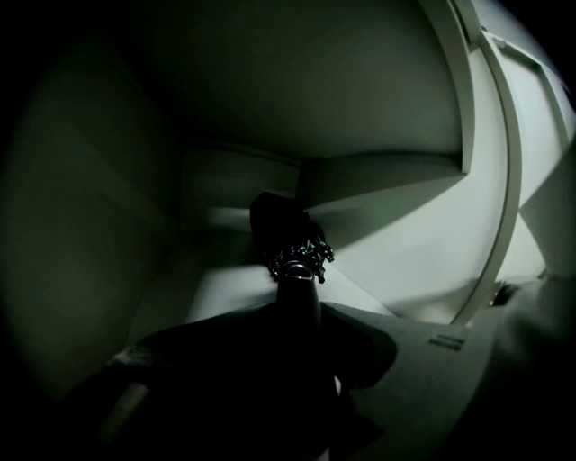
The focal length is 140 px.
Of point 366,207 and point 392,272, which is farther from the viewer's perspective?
point 366,207

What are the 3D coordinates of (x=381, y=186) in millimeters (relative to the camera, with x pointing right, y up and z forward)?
(129, 64, 167)

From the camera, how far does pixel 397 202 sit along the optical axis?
14.8 cm

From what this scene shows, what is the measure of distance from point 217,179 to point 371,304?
364 mm

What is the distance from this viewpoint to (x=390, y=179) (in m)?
0.155

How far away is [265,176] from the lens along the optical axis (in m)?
0.309

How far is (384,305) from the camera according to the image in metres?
0.157

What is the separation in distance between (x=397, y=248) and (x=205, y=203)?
0.357 metres

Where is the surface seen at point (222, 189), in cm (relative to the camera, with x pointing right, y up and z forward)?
(-15.0, 9.4, 27.6)

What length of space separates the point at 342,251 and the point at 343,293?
2.84 inches

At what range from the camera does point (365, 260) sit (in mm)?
188

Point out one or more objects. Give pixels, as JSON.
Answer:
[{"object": "umbrella", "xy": [296, 271]}]

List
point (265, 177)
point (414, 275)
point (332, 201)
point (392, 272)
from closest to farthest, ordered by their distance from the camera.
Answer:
point (414, 275) < point (392, 272) < point (332, 201) < point (265, 177)

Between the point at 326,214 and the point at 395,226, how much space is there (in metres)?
0.132

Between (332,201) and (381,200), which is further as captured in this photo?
(332,201)

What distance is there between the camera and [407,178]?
0.135 metres

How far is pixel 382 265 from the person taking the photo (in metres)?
0.164

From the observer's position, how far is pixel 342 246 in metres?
0.227
